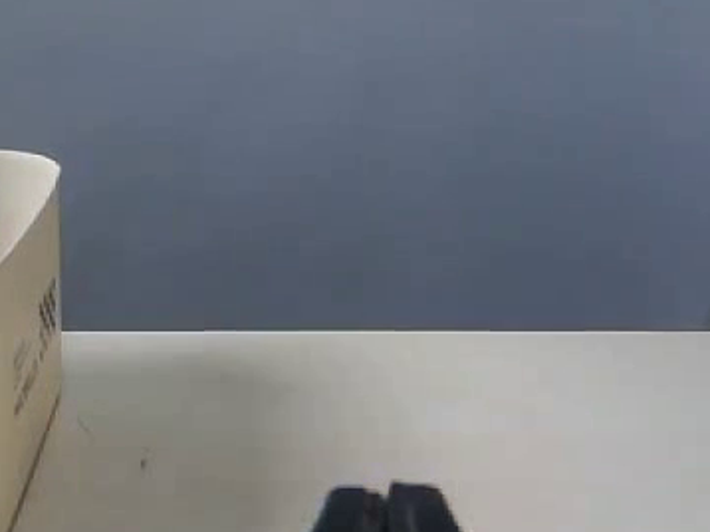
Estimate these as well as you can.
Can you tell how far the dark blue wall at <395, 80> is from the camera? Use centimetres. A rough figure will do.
95cm
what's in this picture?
a mostly empty pale surface in front of a plain blue-grey background, with part of a beige container with dark printing on the left and dark gripper tips at the bottom.
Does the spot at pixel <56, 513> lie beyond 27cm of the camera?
yep
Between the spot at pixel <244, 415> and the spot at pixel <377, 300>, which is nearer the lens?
the spot at pixel <244, 415>
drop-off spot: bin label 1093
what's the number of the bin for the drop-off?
bin 1093
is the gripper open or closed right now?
it looks closed, with the two dark tips together.
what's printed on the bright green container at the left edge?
it's beige, not green, with dark printing
